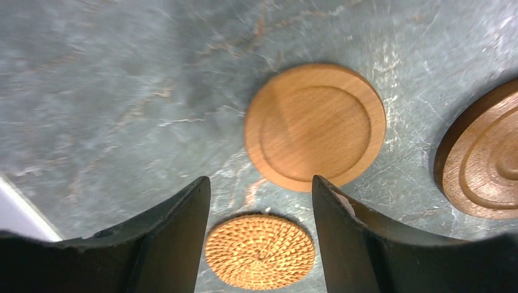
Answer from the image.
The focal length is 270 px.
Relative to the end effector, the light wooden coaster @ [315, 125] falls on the right.
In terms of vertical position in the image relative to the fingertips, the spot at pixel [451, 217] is further down.
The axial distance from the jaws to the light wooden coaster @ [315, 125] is 34 mm.
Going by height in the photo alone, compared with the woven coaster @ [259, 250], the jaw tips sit higher.
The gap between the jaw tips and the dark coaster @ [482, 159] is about 148 mm.
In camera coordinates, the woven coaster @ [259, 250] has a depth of 227 mm.
